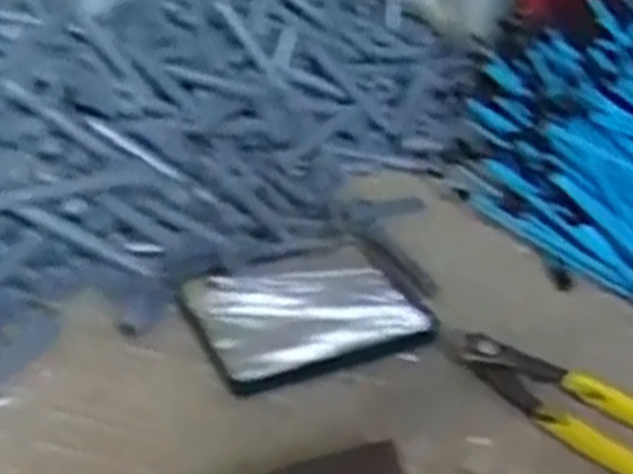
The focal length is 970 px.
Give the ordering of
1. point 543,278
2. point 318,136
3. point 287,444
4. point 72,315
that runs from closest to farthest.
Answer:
point 287,444 < point 72,315 < point 543,278 < point 318,136

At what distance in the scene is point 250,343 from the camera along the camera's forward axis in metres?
0.539

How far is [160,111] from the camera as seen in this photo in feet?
2.149

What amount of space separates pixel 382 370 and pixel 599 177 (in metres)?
0.223

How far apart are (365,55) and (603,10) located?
0.199 metres

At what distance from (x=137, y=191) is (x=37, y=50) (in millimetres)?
131

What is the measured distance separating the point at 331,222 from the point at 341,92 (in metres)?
0.160

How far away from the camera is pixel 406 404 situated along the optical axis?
49.8cm

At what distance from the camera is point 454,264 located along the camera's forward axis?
608mm

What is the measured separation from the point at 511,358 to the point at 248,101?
10.63 inches

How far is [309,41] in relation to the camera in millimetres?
740

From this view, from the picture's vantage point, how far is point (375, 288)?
0.582 metres

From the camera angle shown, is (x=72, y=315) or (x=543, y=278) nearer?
(x=72, y=315)

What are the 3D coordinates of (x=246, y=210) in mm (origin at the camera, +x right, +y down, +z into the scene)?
(-43, -16, 606)

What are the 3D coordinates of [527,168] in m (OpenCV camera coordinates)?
(0.148, -0.048, 0.678)

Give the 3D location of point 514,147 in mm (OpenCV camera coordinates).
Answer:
(141, -64, 684)

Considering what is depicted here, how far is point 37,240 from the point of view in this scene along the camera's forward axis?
548 mm

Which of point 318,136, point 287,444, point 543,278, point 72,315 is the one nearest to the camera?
point 287,444

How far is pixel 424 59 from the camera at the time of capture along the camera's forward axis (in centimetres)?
79.2

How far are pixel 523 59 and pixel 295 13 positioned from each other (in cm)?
18.3

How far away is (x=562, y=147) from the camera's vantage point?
661 millimetres

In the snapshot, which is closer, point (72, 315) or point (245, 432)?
point (245, 432)
